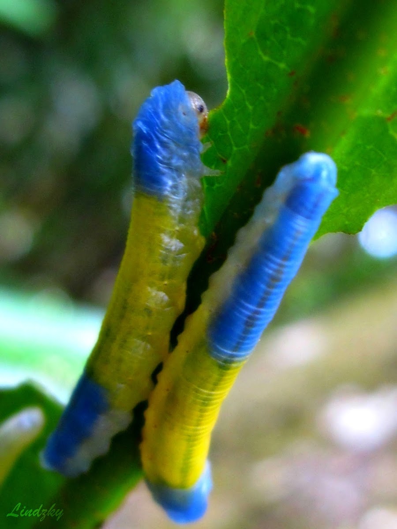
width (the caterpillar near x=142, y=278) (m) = 0.004
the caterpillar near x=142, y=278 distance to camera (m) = 0.039
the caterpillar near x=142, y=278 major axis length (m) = 0.020
